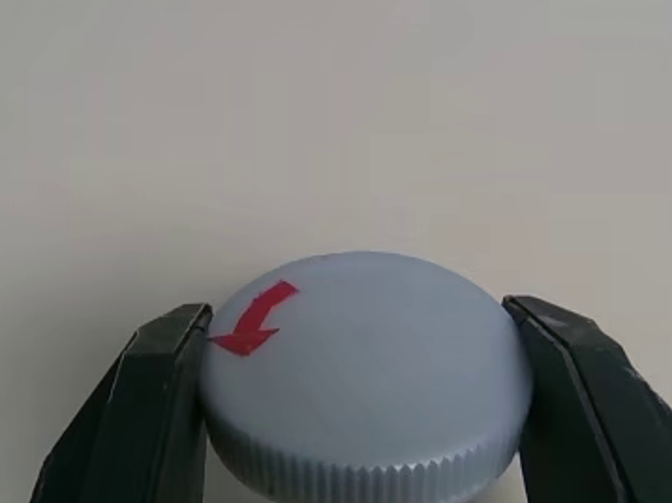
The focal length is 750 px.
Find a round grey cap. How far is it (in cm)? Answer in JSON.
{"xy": [363, 376], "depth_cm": 10.3}
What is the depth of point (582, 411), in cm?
8.9
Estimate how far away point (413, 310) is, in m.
0.11
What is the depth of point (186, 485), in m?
0.10
